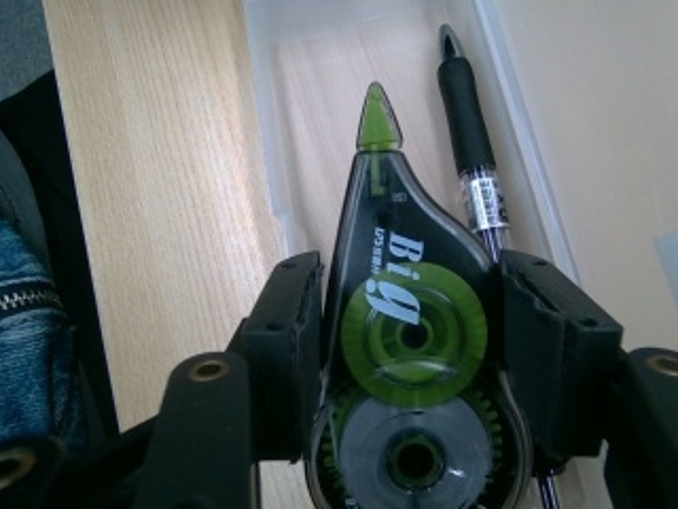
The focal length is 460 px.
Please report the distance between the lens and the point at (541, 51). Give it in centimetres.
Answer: Somewhere near 15.2 cm.
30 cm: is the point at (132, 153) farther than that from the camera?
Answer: no
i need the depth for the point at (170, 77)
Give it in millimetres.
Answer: Depth: 169 mm.
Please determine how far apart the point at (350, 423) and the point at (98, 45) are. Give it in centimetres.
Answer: ~16.7 cm
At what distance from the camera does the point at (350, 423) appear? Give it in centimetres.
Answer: That's 8.9 cm.
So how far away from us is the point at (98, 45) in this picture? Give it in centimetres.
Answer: About 17.6 cm from the camera.
